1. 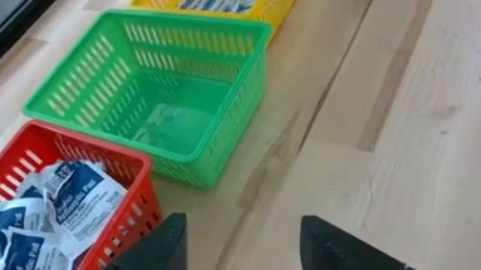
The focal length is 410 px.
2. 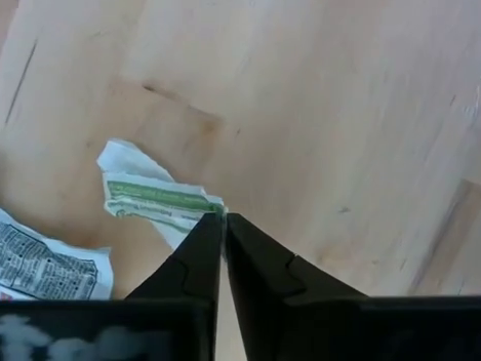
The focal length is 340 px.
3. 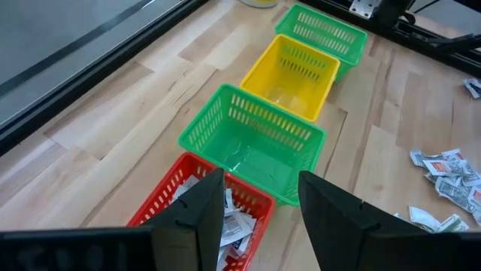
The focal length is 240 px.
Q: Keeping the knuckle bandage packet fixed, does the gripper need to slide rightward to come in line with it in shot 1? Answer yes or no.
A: no
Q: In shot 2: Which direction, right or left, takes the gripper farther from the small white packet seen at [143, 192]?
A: right
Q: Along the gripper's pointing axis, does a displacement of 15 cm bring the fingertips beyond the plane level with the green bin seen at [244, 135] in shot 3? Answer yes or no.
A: no
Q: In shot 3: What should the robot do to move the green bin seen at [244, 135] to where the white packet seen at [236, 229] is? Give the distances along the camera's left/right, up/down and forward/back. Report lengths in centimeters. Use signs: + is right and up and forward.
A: -0.9, -9.4, -11.6
